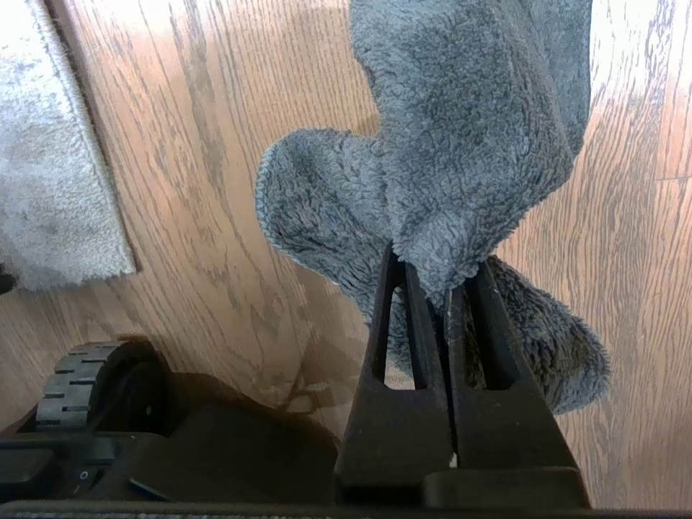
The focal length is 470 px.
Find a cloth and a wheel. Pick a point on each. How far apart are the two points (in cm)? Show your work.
Cloth: at (24, 213), depth ≈ 45.6 cm
Wheel: at (98, 372), depth ≈ 44.1 cm
Offset across the image ≈ 17.3 cm
Depth offset = 45.6 - 44.1 = 1.5 cm
Total distance = √(offset across the image² + depth offset²) = √(17.3² + 1.5²) = 17.4 cm
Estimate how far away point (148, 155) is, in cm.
44.9
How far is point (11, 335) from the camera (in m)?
0.537
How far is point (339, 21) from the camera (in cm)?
39.9
